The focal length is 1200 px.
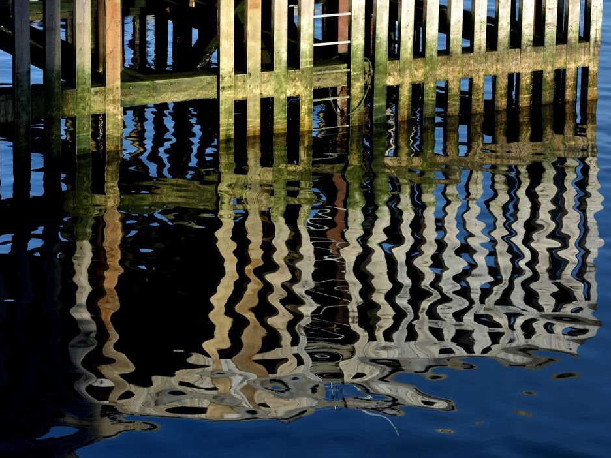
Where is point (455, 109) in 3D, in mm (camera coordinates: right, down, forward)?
(2413, -1911, 19204)

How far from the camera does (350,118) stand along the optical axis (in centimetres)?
1817

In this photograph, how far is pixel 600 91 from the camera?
74.3ft

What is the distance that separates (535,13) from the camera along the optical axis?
1986cm

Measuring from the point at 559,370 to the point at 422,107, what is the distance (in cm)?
975

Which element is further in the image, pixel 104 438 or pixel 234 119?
pixel 234 119

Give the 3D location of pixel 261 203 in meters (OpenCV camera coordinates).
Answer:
(-0.55, -0.32, 15.02)

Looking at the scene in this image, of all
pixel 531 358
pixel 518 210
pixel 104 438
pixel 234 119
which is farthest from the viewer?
pixel 234 119

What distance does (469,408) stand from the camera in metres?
9.67

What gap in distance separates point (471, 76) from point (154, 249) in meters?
7.55

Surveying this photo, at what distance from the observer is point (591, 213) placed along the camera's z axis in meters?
14.9

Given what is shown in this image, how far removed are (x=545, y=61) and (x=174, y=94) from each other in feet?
20.9

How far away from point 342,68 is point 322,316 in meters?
7.15

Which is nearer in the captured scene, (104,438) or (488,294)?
(104,438)

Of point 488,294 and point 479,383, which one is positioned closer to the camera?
point 479,383

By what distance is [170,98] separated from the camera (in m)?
16.6

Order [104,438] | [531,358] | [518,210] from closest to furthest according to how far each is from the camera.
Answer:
1. [104,438]
2. [531,358]
3. [518,210]

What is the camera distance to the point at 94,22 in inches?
837

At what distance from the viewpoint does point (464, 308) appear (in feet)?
38.4

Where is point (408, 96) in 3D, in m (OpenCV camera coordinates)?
(1.60, -2.07, 18.64)

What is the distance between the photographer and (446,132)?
1877 centimetres

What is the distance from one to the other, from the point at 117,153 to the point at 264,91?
2.28m

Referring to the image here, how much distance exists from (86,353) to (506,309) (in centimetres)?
409
